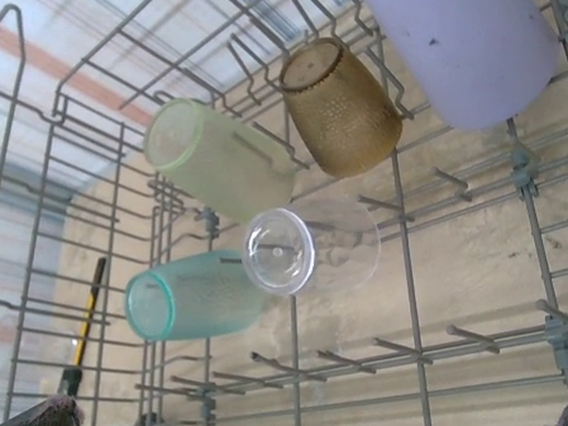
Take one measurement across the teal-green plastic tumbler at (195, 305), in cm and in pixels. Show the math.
Physical span ≈ 6.5 cm
Opposite edges: (186, 258), (201, 337)
Span in the image = √((201 - 186)² + (337 - 258)²) = 80 px
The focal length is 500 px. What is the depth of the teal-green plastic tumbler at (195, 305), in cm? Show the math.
Distance from the camera = focal length · physical span / span in the image = 500 · 6.5 / 80 = 40.6 cm
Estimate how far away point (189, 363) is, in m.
0.52
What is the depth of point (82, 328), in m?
0.71
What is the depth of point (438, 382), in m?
0.35
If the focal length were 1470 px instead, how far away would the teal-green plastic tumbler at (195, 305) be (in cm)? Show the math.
Distance from the camera = focal length · physical span / span in the image = 1470 · 6.5 / 80 = 119.4 cm
